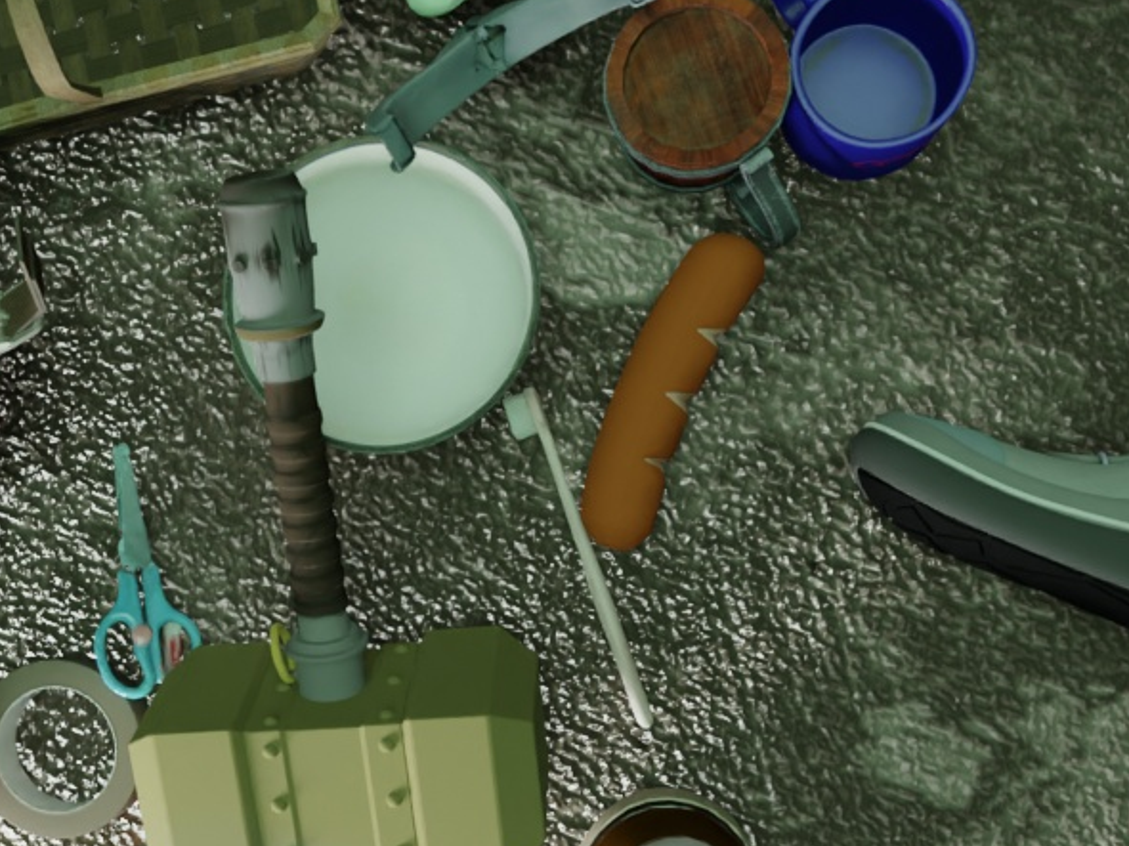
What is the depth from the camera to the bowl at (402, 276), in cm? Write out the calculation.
Edges: (376, 139), (376, 452)
Real size parallel to the image plane ≈ 15.5 cm
Size in the image = 452 - 139 = 313 px
Focal length ≈ 1750 px
Distance = focal length * real size / size in the image = 1750 * 15.5 / 313 = 86.7 cm
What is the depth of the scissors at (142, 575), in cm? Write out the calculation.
Edges: (114, 445), (193, 648)
Real size parallel to the image plane ≈ 11.4 cm
Size in the image = sqrt((193 - 114)^2 + (648 - 445)^2) = 218 px
Distance = focal length * real size / size in the image = 1750 * 11.4 / 218 = 91.5 cm
